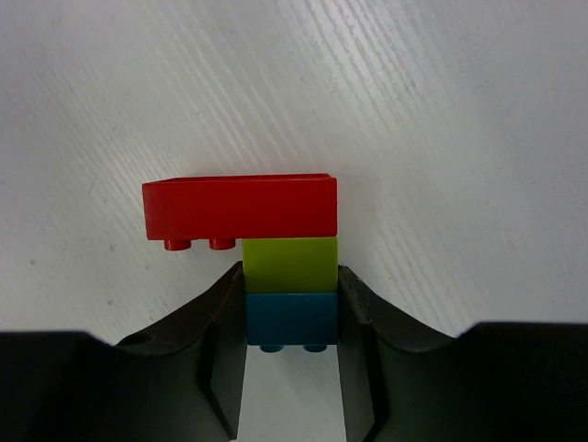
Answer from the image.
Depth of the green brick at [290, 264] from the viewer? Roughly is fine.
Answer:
about 0.12 meters
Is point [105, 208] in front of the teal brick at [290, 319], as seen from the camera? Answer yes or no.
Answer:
no
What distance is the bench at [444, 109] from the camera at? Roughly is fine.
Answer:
about 0.14 meters
